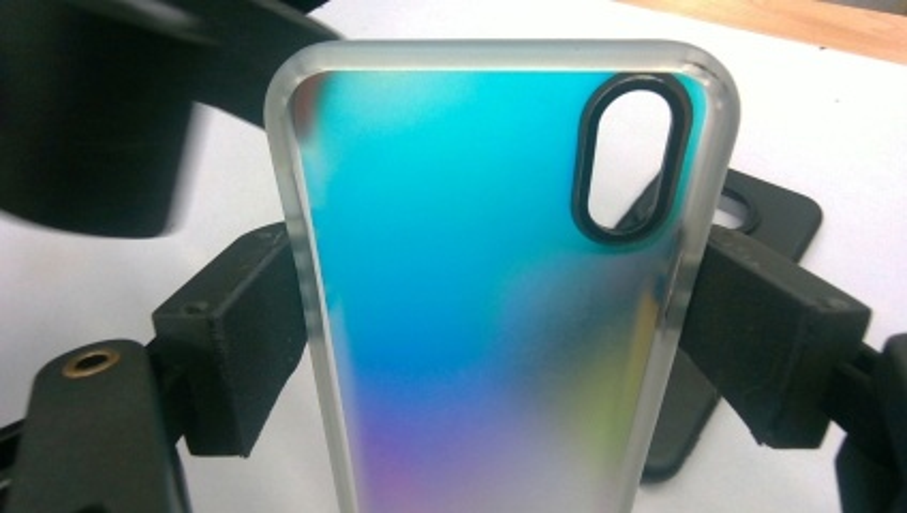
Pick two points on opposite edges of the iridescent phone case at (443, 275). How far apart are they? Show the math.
Actual span ≈ 6.9 cm
Edges: (298, 275), (696, 275)
Span in the image = 696 − 298 = 398 px
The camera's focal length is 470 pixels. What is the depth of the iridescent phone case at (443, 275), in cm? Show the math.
Depth = focal length × actual span / span in the image = 470 × 6.9 / 398 = 8.1 cm
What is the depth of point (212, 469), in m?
0.203
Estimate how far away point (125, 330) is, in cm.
25.6
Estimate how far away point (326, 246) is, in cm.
8.6
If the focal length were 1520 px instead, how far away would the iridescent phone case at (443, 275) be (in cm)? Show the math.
Depth = focal length × actual span / span in the image = 1520 × 6.9 / 398 = 26.4 cm
